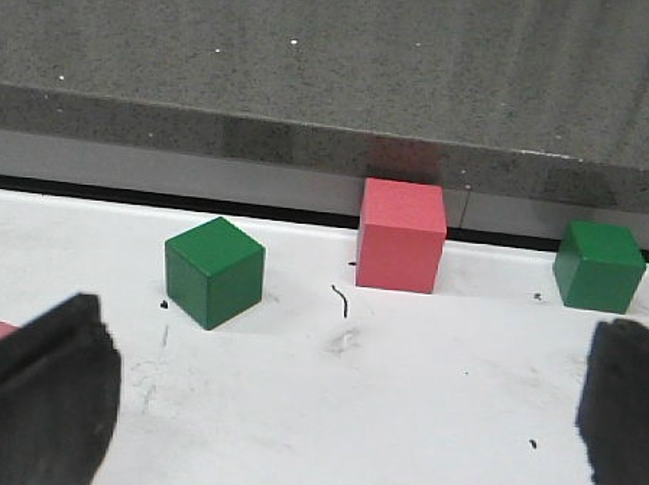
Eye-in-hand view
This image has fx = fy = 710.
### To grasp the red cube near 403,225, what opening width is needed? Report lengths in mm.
61

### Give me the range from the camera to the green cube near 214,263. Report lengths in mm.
463

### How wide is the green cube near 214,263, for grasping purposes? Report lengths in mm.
76

